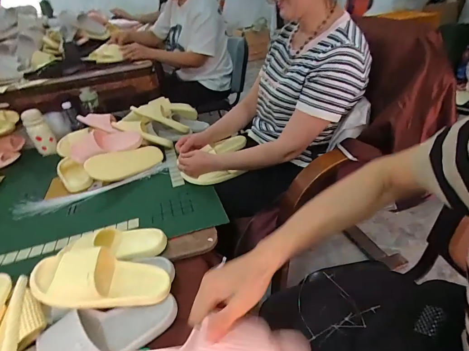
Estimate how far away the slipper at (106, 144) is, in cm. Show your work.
Edges: (70, 154), (140, 134)
True span parallel to the image plane: about 27.1 cm
Apparent span = sqrt((140 - 70)^2 + (154 - 134)^2) = 73 px
Focal length: about 280 px
Distance from the camera = focal length * true span / apparent span = 280 * 27.1 / 73 = 103.9 cm
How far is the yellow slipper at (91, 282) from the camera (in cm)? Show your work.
Edges: (29, 280), (169, 274)
True span parallel to the image plane: about 27.3 cm
Apparent span = sqrt((169 - 29)^2 + (280 - 274)^2) = 140 px
Distance from the camera = focal length * true span / apparent span = 280 * 27.3 / 140 = 54.6 cm
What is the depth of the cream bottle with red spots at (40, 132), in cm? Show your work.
Edges: (26, 110), (52, 154)
True span parallel to the image plane: about 22.5 cm
Apparent span = sqrt((52 - 26)^2 + (154 - 110)^2) = 51 px
Distance from the camera = focal length * true span / apparent span = 280 * 22.5 / 51 = 123.5 cm
